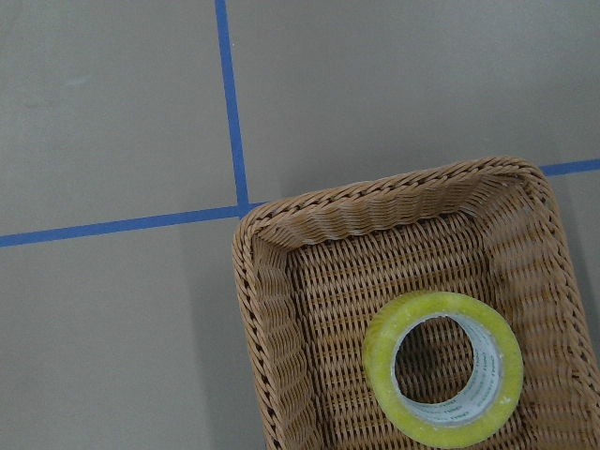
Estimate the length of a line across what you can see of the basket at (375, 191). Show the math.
Physical size ≈ 24.8 cm
Opposite edges: (250, 358), (579, 296)
Apparent size = √((579 − 250)² + (358 − 296)²) = 335 px
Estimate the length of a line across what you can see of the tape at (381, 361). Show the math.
Physical size ≈ 11.5 cm
Opposite edges: (365, 369), (522, 369)
Apparent size = 522 − 365 = 157 px
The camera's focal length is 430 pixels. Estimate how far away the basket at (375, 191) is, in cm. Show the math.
Depth = focal length × physical size ÷ apparent size = 430 × 24.8 ÷ 335 = 31.8 cm
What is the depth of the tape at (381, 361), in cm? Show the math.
Depth = focal length × physical size ÷ apparent size = 430 × 11.5 ÷ 157 = 31.5 cm
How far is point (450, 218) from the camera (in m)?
0.383
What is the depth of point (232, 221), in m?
0.400
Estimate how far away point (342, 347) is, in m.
0.375
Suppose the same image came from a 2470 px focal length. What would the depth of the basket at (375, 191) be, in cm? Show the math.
Depth = focal length × physical size ÷ apparent size = 2470 × 24.8 ÷ 335 = 182.9 cm
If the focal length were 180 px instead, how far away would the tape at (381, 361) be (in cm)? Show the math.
Depth = focal length × physical size ÷ apparent size = 180 × 11.5 ÷ 157 = 13.2 cm
